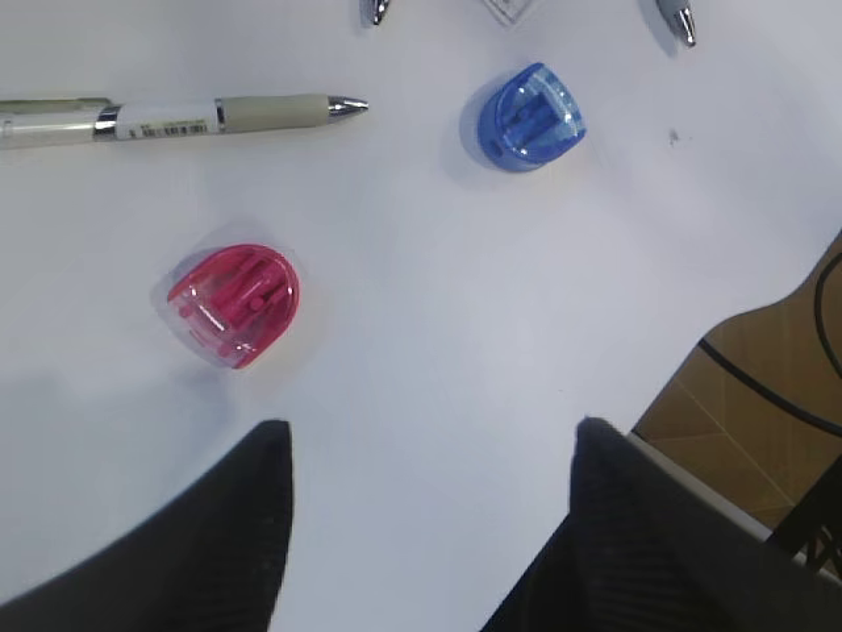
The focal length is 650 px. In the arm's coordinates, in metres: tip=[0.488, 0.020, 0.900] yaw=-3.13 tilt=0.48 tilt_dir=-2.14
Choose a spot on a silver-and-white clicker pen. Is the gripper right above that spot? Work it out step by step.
Silver-and-white clicker pen: pixel (30, 124)
Going straight down, the gripper lands at: (335, 386)
Error right in the image ≈ -0.101 m
Error up in the image ≈ 0.088 m
Image right, in the arm's axes = (cos(yaw), sin(yaw)) = (cos(-3.13), sin(-3.13)) = (-1.000, -0.012)
Image up, in the arm's axes = (-sin(yaw), cos(yaw)) = (0.012, -1.000)
Move = error right · image right + error up · image up = -0.101 · (-1.000, -0.012) + 0.088 · (0.012, -1.000) = (0.102, -0.087) m
Goal = tip + move = (0.488, 0.020) + (0.102, -0.087) = (0.590, -0.067) m
Length of the move = √(0.102² + (-0.087)²) = 0.134 m
Lined up (within 0.02 m)? 0.134 ≥ 0.02, so no
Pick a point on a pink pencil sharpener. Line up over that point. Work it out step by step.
Pink pencil sharpener: pixel (234, 303)
Going straight down, the gripper lands at: (335, 386)
Error right in the image ≈ -0.038 m
Error up in the image ≈ 0.030 m
Image right, in the arm's axes = (cos(yaw), sin(yaw)) = (cos(-3.13), sin(-3.13)) = (-1.000, -0.012)
Image up, in the arm's axes = (-sin(yaw), cos(yaw)) = (0.012, -1.000)
Move = error right · image right + error up · image up = -0.038 · (-1.000, -0.012) + 0.030 · (0.012, -1.000) = (0.038, -0.030) m
Goal = tip + move = (0.488, 0.020) + (0.038, -0.030) = (0.526, -0.010) m
Length of the move = √(0.038² + (-0.030)²) = 0.048 m
Lined up already (within 0.02 m)? 0.048 ≥ 0.02, so no
